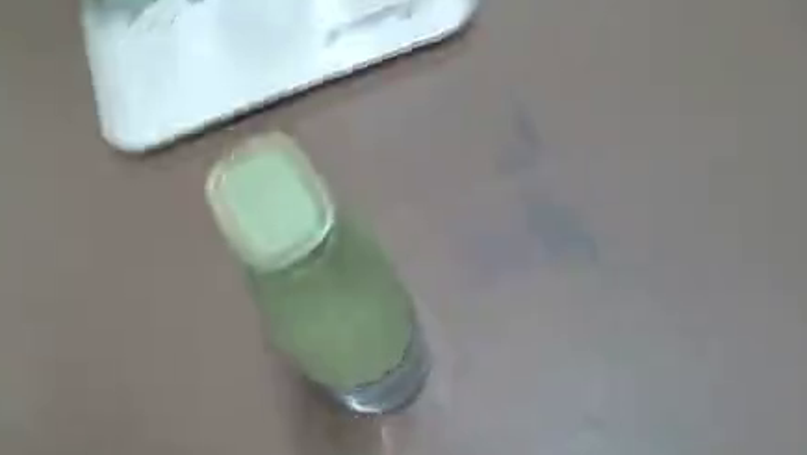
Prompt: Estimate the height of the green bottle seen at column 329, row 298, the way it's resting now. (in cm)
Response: 23.0

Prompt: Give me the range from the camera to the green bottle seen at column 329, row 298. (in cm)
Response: 29.4

